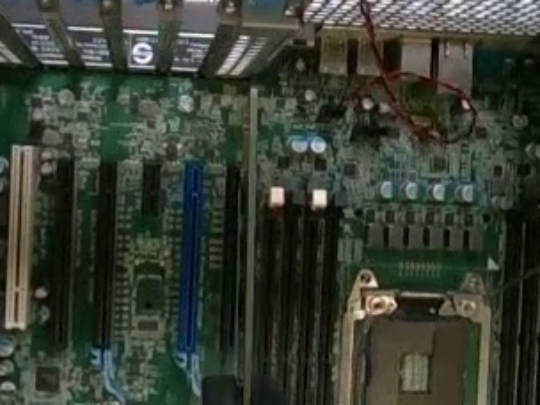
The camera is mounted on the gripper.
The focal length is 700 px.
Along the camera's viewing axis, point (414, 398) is 36.8 centimeters out.
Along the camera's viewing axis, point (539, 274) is 37.7 centimeters out.
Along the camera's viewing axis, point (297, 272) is 35.4 centimeters out.
